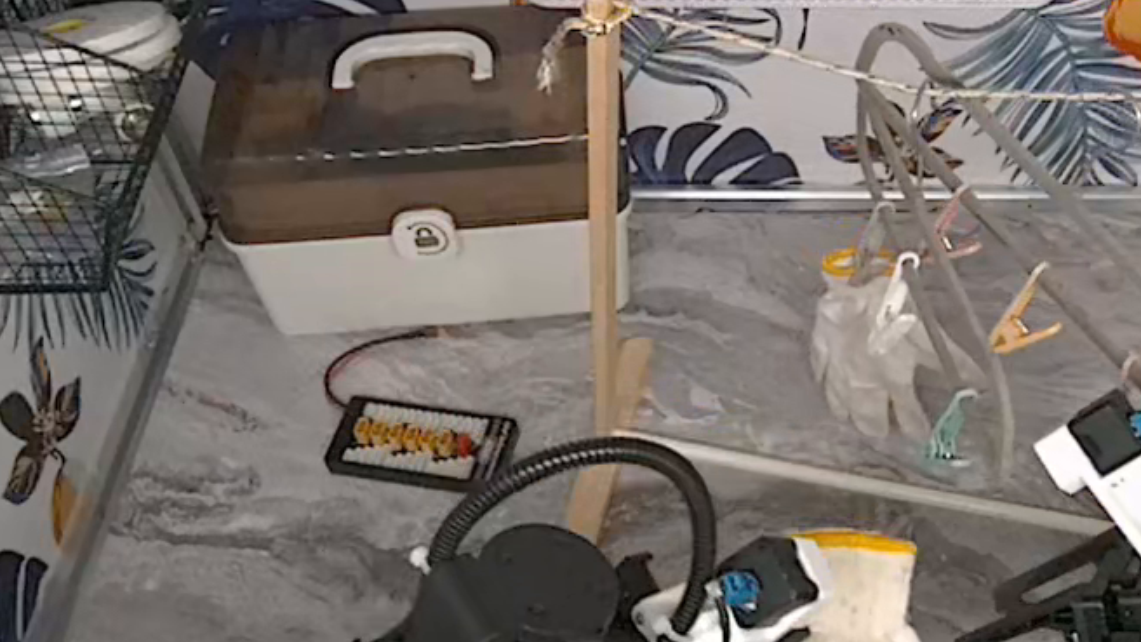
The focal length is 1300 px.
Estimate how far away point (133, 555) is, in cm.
100.0
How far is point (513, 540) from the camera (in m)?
0.511
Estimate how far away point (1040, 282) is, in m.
0.790
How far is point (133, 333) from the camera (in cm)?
118.0
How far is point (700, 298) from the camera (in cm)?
116.5
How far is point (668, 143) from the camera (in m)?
1.245
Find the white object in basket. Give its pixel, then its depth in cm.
(77, 68), 81.6 cm
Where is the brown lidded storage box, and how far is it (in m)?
(381, 164), 0.973 m
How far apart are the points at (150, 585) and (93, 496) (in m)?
0.152
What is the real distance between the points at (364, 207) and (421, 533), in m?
0.258
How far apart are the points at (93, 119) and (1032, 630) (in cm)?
67.9
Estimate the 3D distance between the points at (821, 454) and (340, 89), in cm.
47.9
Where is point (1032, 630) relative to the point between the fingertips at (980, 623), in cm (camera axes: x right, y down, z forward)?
1.4, -1.0, -6.4
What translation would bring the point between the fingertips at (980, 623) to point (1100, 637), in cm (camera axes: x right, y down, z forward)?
3.9, -1.3, -9.0
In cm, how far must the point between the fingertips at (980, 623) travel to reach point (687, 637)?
20.5
